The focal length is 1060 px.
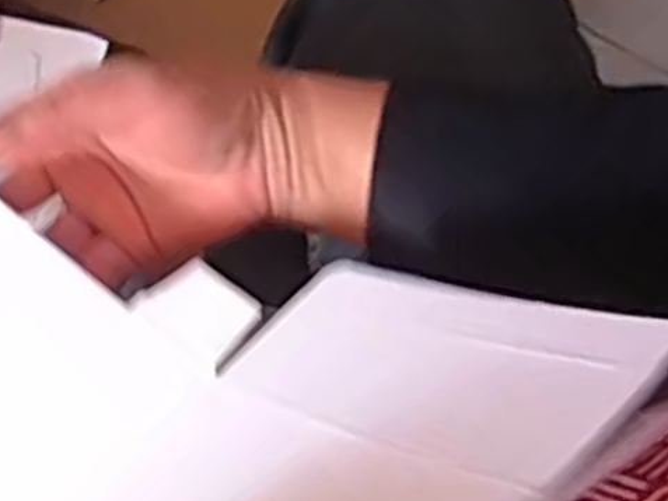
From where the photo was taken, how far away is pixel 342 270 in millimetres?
346

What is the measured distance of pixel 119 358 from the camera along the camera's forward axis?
338 millimetres

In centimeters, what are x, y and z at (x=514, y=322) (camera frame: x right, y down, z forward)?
(4.4, 1.8, 28.7)

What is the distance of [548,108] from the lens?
406 mm

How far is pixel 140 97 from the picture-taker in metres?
0.357

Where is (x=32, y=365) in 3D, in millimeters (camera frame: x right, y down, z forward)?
(-99, 39, 341)

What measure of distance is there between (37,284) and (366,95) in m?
0.136

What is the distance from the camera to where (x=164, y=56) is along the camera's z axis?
3.163 ft

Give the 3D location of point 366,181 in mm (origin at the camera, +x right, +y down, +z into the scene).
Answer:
(10, -25, 387)

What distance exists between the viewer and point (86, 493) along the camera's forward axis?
1.040ft

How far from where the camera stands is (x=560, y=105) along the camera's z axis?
406mm

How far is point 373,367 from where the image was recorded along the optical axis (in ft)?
0.992

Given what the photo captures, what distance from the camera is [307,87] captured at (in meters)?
0.394
